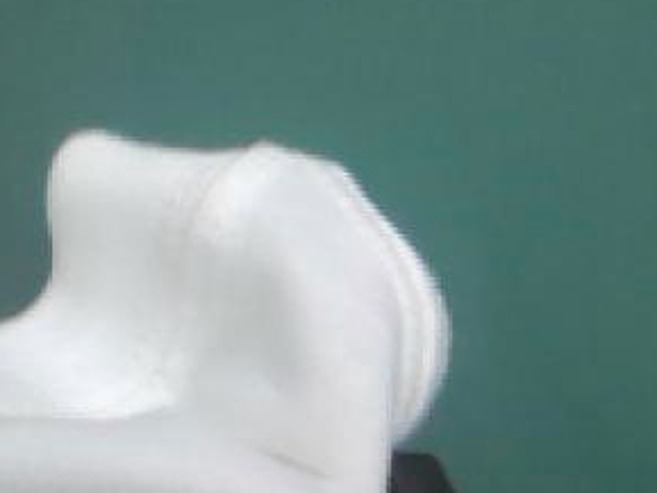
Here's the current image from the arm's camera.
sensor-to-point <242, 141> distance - 17 cm.
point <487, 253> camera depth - 17 cm.
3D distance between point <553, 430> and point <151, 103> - 8 cm.
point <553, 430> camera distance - 17 cm.
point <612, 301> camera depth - 17 cm.
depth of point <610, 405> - 17 cm.
